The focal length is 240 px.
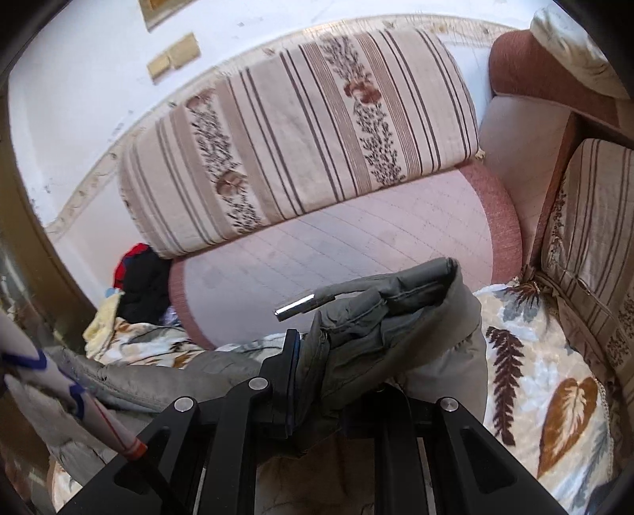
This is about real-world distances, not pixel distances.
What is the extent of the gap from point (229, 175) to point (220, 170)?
0.072 feet

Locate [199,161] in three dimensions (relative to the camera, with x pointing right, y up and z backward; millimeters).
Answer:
(-221, 216, -397)

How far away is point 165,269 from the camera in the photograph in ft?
1.99

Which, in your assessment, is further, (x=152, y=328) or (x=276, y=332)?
(x=152, y=328)

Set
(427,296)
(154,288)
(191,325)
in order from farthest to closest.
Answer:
(154,288)
(191,325)
(427,296)

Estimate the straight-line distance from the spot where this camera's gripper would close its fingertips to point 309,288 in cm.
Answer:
30.4

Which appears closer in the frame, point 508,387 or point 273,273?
point 508,387

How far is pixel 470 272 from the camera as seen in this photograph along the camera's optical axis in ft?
1.25

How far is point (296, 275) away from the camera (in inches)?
17.06

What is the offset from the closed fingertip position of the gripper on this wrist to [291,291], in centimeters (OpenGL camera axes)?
(-4.2, 0.4, -31.1)

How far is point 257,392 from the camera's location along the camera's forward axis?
71 millimetres

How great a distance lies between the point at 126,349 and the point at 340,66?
0.85 metres

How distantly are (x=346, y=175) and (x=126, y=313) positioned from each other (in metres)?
0.76

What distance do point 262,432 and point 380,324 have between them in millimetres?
55

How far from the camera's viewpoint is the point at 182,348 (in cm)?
50.3

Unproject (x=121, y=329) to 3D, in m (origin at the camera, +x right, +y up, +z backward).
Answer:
(-0.618, -0.178, -0.588)

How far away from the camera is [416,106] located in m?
0.34

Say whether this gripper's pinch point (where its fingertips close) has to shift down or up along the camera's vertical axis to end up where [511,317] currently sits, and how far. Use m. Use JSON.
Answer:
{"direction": "down", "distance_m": 0.034}

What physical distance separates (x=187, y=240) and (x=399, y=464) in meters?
0.54

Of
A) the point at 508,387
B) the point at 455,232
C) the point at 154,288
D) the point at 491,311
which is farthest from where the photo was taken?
the point at 154,288

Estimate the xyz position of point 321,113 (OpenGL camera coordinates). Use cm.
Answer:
(1.4, 28.2, -36.0)

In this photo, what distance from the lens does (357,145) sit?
386 mm

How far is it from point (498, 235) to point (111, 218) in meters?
1.20

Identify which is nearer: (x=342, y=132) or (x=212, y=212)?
(x=342, y=132)

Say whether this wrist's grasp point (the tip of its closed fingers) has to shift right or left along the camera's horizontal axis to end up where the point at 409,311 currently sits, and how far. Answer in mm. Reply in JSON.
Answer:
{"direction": "right", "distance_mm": 33}

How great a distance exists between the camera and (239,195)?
1.408 ft

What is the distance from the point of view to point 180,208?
0.44m
